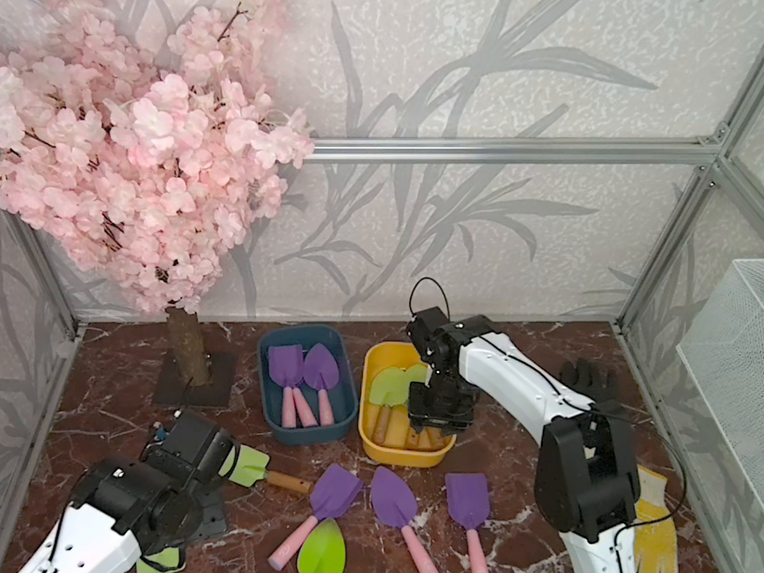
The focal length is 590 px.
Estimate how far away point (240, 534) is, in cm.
93.4
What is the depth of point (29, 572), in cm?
45.7
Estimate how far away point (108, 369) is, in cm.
115.6
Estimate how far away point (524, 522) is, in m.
0.947
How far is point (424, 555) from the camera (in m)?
0.884
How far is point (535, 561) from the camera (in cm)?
91.3
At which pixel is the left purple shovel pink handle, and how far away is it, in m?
(285, 363), 1.134 m
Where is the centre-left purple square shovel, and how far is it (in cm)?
(291, 380), 111.6 cm
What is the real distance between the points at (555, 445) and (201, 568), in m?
0.569
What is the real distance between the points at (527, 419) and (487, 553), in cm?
33.8
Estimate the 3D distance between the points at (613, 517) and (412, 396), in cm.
36.5
